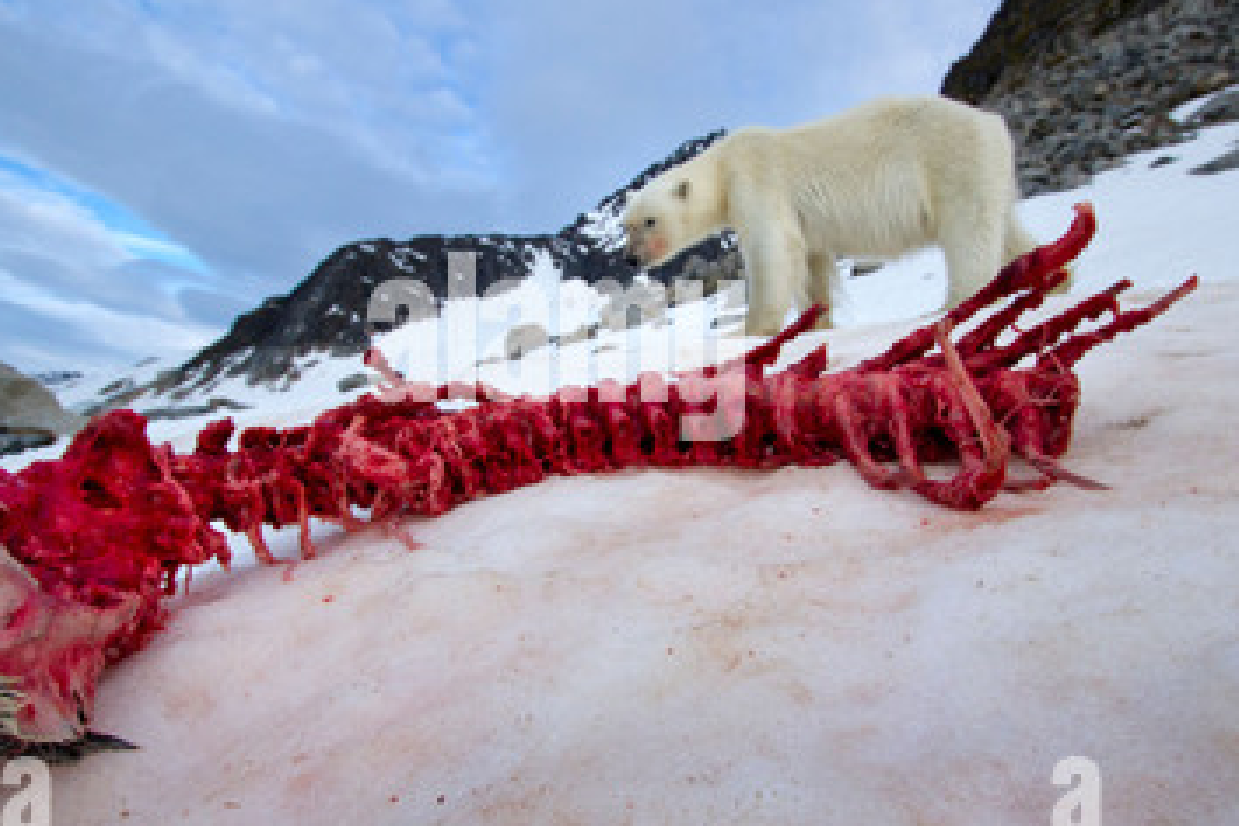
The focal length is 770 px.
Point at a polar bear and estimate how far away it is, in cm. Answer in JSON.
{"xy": [841, 201], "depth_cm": 373.6}
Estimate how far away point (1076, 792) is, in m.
0.997
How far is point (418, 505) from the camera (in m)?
1.694
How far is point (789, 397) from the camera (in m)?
1.633
